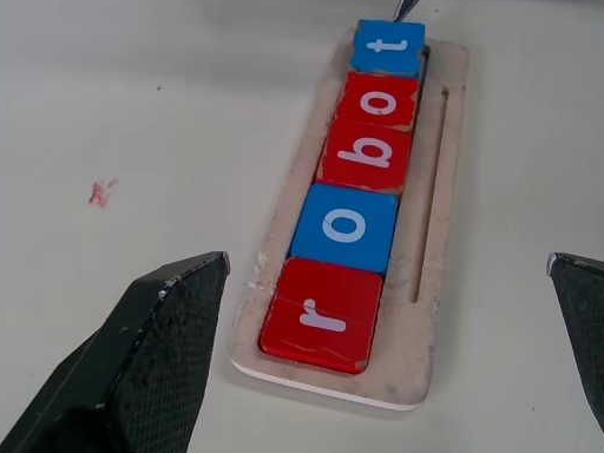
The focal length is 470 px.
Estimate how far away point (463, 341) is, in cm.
14.7
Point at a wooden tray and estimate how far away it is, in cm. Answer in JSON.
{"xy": [394, 382], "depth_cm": 13.5}
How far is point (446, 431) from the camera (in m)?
0.132
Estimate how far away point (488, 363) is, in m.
0.143
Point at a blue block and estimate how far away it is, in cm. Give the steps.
Location: (347, 225)
Opposite edges: (300, 218), (392, 235)
Apparent size = sqrt((392 - 300)**2 + (235 - 218)**2) = 94 px
True size ~ 3.2 cm
Depth = focal length * true size / apparent size = 470 * 3.2 / 94 = 16.0 cm
